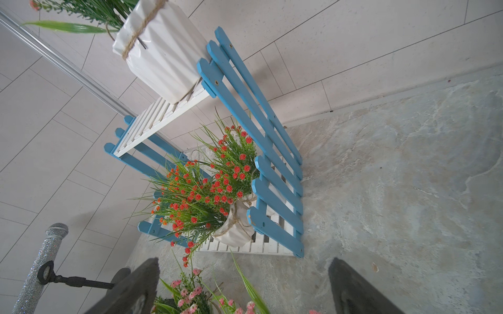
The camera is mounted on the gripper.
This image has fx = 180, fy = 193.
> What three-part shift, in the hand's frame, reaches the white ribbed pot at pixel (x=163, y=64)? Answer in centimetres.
left by 9.4 centimeters, up by 9.4 centimeters and forward by 16.3 centimeters
